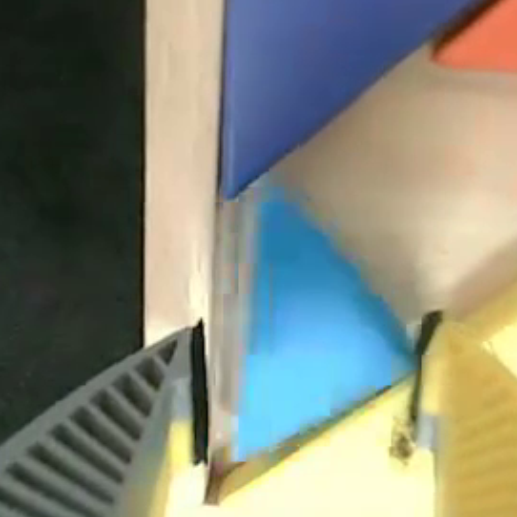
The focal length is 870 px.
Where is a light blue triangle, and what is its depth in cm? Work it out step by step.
Position in the image: (327, 346)
Opposite edges: (249, 323), (406, 338)
Size in pixels = sqrt((406 - 249)^2 + (338 - 323)^2) = 158 px
True size: about 2.4 cm
Depth = focal length * true size / size in pixels = 870 * 2.4 / 158 = 13.2 cm
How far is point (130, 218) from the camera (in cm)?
13.0
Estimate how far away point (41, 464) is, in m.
0.10
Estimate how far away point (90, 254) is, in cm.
13.2
